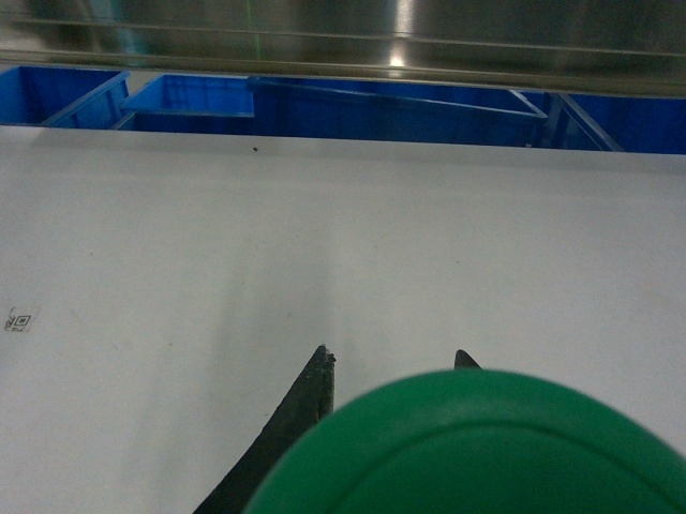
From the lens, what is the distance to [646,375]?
0.274 metres

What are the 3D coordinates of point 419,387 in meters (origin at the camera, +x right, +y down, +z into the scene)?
(0.011, 0.018, 0.064)

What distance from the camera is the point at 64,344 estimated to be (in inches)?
10.62

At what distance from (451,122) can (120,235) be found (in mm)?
550

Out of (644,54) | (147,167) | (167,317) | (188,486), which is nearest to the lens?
(188,486)

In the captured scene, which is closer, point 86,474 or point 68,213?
point 86,474

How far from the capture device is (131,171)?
39.2cm

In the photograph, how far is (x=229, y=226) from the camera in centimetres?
34.8

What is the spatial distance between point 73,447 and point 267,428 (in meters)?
0.212

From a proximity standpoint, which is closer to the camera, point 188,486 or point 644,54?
point 188,486

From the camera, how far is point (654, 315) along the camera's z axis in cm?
30.7

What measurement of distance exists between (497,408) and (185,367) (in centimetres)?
24.0

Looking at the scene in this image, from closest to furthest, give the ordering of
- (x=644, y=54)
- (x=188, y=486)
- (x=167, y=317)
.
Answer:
(x=188, y=486) → (x=167, y=317) → (x=644, y=54)

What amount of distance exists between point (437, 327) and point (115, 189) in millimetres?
299

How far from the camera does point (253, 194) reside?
0.376 meters

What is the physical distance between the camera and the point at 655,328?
0.300 m

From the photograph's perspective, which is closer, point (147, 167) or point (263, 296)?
point (263, 296)

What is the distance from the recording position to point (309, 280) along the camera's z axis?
1.029 ft

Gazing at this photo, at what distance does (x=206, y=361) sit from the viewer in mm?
267

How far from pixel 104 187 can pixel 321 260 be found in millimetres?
210

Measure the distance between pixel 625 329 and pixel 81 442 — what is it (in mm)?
348

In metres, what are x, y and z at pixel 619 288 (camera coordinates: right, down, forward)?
(0.205, 0.017, 0.323)

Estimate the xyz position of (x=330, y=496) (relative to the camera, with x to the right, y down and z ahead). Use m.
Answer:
(-0.002, 0.029, 0.053)
